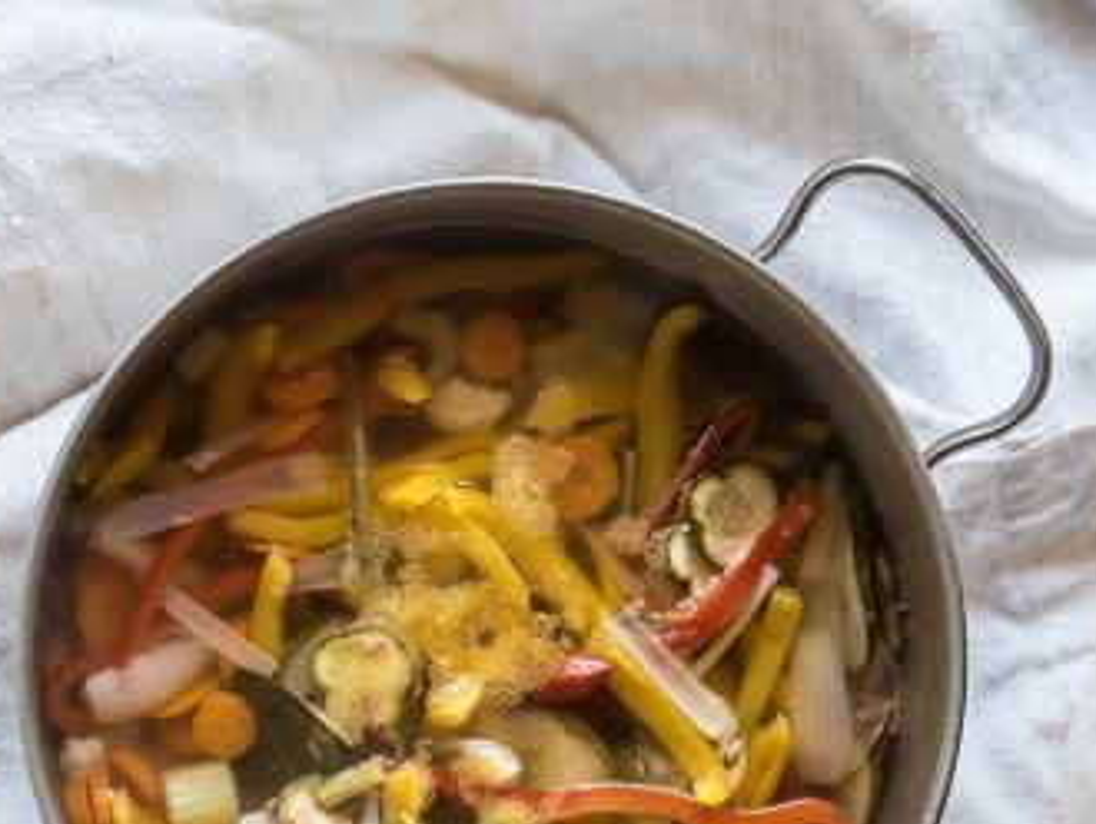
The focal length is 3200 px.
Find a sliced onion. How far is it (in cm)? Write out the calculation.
Location: (217, 496)
Opposite edges: (97, 529), (330, 466)
Apparent size = √((330 - 97)² + (529 - 466)²) = 241 px
Physical size ≈ 6.3 cm
Distance from the camera = focal length × physical size / apparent size = 3200 × 6.3 / 241 = 83.7 cm
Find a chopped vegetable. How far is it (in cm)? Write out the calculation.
Location: (662, 397)
Opposite edges: (645, 510), (675, 307)
Apparent size = √((675 - 645)² + (510 - 307)²) = 205 px
Physical size ≈ 5.4 cm
Distance from the camera = focal length × physical size / apparent size = 3200 × 5.4 / 205 = 84.3 cm
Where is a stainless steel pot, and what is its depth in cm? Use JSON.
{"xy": [875, 470], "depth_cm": 83.7}
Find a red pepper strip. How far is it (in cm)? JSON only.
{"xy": [702, 822], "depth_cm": 83.4}
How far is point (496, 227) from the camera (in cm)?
82.5
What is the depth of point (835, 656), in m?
0.85
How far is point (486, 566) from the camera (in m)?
0.83
